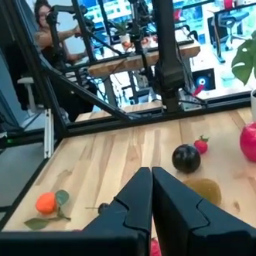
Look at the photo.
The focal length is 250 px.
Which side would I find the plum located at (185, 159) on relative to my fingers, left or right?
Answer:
right
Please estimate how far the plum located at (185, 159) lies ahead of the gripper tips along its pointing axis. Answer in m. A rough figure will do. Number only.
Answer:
0.36
